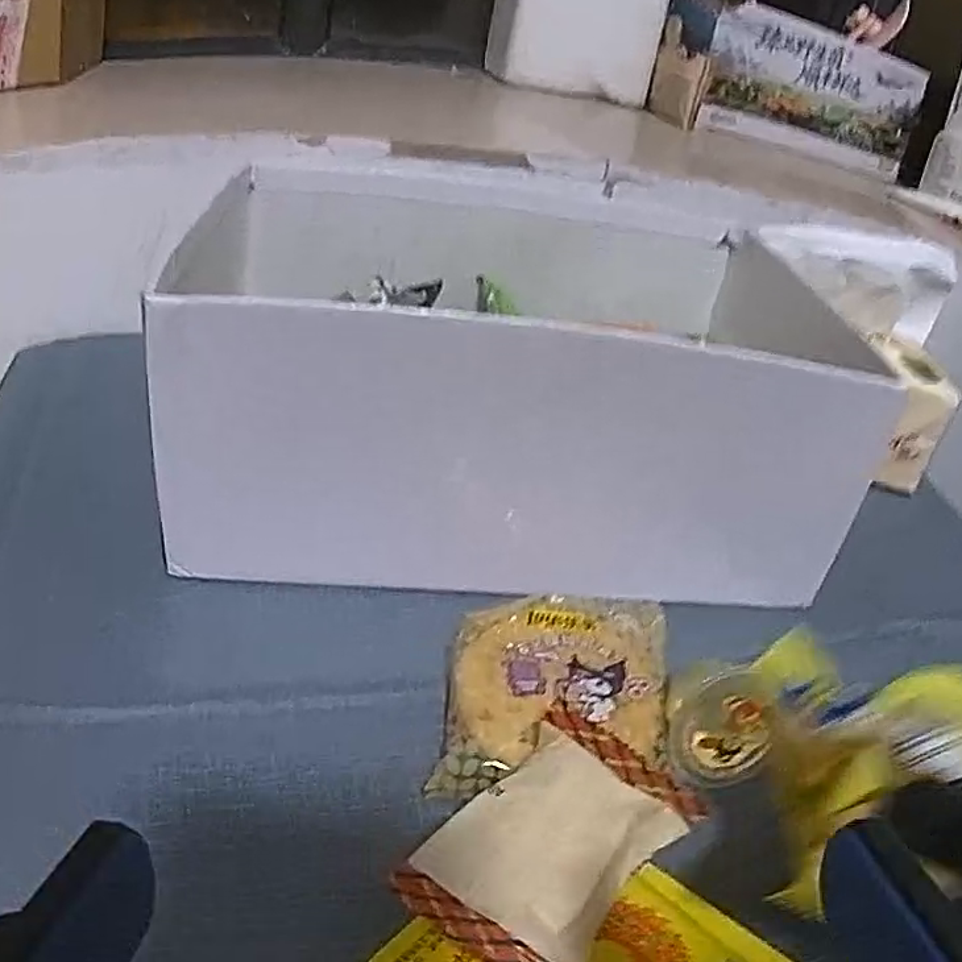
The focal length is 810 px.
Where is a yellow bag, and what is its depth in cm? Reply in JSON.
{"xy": [875, 746], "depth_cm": 19.5}
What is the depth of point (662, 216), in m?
0.423
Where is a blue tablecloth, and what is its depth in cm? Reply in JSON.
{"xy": [190, 732], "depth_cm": 25.6}
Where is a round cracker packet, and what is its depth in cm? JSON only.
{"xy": [556, 683], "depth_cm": 27.4}
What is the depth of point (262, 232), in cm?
40.5
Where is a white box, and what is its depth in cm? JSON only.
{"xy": [494, 455], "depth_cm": 28.5}
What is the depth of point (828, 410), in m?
0.284
